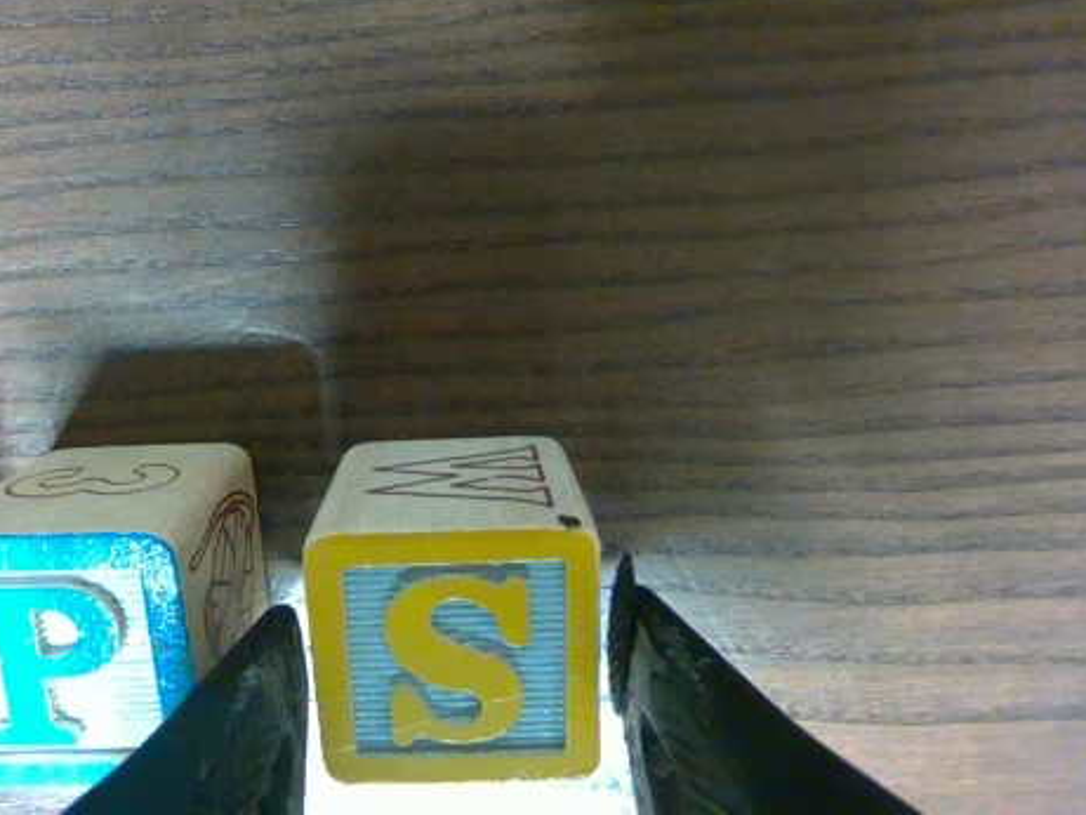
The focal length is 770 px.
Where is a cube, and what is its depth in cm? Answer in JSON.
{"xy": [85, 582], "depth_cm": 7.8}
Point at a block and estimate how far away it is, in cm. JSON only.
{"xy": [453, 580], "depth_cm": 7.6}
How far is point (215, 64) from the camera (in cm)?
9.4
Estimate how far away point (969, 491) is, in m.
0.10
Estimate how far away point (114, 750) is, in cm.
8.2
